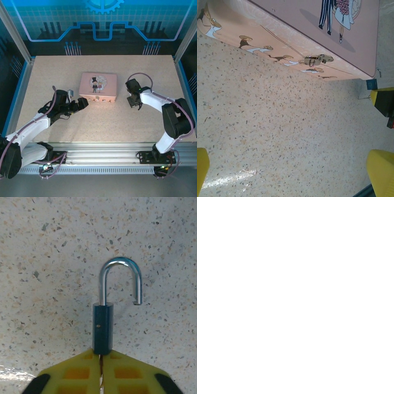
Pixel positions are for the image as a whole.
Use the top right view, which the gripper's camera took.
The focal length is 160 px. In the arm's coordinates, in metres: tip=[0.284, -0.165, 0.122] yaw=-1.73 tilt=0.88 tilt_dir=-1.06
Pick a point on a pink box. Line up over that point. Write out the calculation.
Pink box: pixel (289, 29)
Where the gripper would land: (217, 131)
Error right in the picture ≈ 0.028 m
Error up in the picture ≈ 0.093 m
Picture right, in the arm's axes = (cos(yaw), sin(yaw)) = (cos(-1.73), sin(-1.73)) = (-0.159, -0.987)
Picture up, in the arm's axes = (-sin(yaw), cos(yaw)) = (0.987, -0.159)
Move = error right × picture right + error up × picture up = 0.028 × (-0.159, -0.987) + 0.093 × (0.987, -0.159) = (0.087, -0.042) m
Goal = tip + move = (0.284, -0.165) + (0.087, -0.042) = (0.371, -0.207) m
Distance to move = √(0.087² + (-0.042)²) = 0.097 m
Lined up before the move (within 0.02 m)? 0.097 ≥ 0.02, so no
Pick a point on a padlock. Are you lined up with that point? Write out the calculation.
Padlock: pixel (371, 84)
Where the gripper would land: (217, 131)
Error right in the picture ≈ 0.332 m
Error up in the picture ≈ 0.073 m
Picture right, in the arm's axes = (cos(yaw), sin(yaw)) = (cos(-1.73), sin(-1.73)) = (-0.159, -0.987)
Picture up, in the arm's axes = (-sin(yaw), cos(yaw)) = (0.987, -0.159)
Move = error right × picture right + error up × picture up = 0.332 × (-0.159, -0.987) + 0.073 × (0.987, -0.159) = (0.019, -0.339) m
Goal = tip + move = (0.284, -0.165) + (0.019, -0.339) = (0.303, -0.504) m
Distance to move = √(0.019² + (-0.339)²) = 0.340 m
Lined up (within 0.02 m)? 0.340 ≥ 0.02, so no
